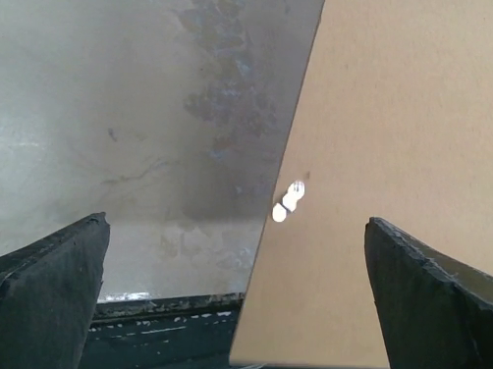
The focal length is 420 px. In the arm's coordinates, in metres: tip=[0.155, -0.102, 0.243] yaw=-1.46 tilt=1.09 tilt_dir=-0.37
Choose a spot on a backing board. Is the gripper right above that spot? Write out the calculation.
Backing board: at (486, 73)
Spot straight below the gripper: (42, 199)
Error right in the picture ≈ 0.167 m
Error up in the picture ≈ 0.078 m
Picture right, in the arm's axes = (cos(yaw), sin(yaw)) = (cos(-1.46), sin(-1.46)) = (0.111, -0.994)
Picture up, in the arm's axes = (-sin(yaw), cos(yaw)) = (0.994, 0.111)
Move = error right * picture right + error up * picture up = 0.167 * (0.111, -0.994) + 0.078 * (0.994, 0.111) = (0.096, -0.157) m
Goal = tip + move = (0.155, -0.102) + (0.096, -0.157) = (0.251, -0.259) m
Distance to move = sqrt(0.096^2 + (-0.157)^2) = 0.184 m
Lined up (within 0.02 m)? 0.184 >= 0.02, so no
